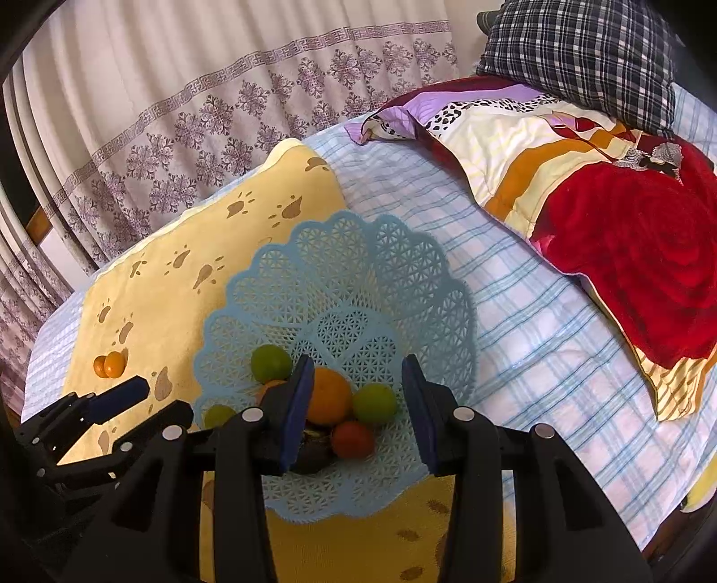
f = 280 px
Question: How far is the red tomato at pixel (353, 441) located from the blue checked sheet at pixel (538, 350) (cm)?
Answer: ~13.8 centimetres

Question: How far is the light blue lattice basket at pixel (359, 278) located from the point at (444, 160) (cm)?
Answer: ~19.8 centimetres

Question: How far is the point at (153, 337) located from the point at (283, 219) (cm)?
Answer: ~25.0 centimetres

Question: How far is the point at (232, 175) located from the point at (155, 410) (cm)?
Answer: ~74.0 centimetres

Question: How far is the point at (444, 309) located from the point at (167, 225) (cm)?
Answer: ~61.4 centimetres

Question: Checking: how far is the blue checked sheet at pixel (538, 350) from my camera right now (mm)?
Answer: ~160 millimetres

